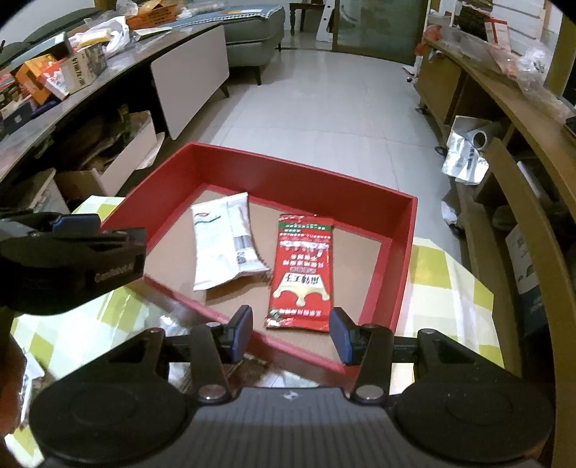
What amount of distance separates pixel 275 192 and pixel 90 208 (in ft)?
0.990

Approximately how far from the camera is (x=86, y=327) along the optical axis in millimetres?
230

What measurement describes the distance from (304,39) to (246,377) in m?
2.850

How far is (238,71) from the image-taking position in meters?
1.270

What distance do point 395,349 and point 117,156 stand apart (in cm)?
66.7

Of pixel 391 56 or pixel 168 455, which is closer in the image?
pixel 168 455

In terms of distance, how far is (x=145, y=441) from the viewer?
36 mm

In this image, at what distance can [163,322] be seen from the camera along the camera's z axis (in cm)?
24.0

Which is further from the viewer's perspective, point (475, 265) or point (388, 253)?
point (475, 265)

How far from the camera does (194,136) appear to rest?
2.988 ft

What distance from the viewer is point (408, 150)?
870 millimetres

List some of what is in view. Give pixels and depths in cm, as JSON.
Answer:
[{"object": "red tray", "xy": [403, 259], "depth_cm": 20.0}, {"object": "white snack packet", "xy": [225, 240], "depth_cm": 26.3}, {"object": "red snack packet", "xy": [304, 273], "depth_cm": 25.8}]

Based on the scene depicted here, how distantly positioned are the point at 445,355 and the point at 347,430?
4.9 centimetres

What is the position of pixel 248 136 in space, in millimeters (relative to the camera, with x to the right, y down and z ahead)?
(-149, -411, 898)

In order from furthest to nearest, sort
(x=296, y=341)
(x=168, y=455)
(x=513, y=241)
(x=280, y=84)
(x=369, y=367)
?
(x=280, y=84), (x=513, y=241), (x=296, y=341), (x=369, y=367), (x=168, y=455)

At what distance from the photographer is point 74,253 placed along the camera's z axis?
0.258ft

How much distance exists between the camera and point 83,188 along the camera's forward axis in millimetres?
477

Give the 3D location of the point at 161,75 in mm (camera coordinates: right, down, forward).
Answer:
(-354, -481, 559)
